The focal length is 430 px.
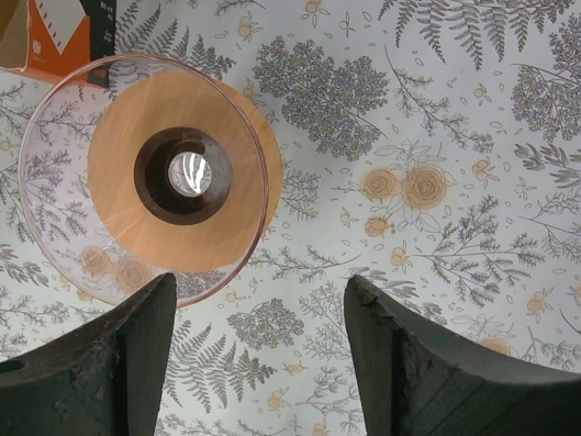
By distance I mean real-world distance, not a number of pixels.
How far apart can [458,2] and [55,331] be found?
0.493 meters

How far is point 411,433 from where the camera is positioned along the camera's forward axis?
0.085 m

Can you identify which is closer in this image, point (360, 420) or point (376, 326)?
point (376, 326)

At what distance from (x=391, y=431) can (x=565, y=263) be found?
0.392 m

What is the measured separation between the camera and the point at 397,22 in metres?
0.379

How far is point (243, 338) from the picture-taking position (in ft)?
1.406

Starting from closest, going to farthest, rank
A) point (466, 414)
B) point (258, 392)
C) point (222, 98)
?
point (466, 414)
point (222, 98)
point (258, 392)

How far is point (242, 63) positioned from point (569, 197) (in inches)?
12.55

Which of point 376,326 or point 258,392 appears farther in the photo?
point 258,392

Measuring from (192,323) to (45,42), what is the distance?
0.275 meters

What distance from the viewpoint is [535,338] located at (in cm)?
42.5

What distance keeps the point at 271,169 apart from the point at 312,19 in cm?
19.0

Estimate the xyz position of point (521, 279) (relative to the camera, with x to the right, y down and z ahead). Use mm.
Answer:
(218, 58, 415)

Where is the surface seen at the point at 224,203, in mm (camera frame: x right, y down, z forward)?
(-40, -9, 260)

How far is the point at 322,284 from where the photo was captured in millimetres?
419

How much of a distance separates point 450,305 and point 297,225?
0.168 m

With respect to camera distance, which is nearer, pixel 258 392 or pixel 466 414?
pixel 466 414

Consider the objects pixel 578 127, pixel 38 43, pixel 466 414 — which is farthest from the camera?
pixel 578 127

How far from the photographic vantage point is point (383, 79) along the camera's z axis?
0.387 meters

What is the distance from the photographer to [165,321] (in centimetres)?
13.1

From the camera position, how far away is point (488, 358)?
0.079 meters

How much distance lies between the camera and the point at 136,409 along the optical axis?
0.327 ft

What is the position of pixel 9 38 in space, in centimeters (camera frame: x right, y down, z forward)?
(-17.5, -11.2, 26.0)
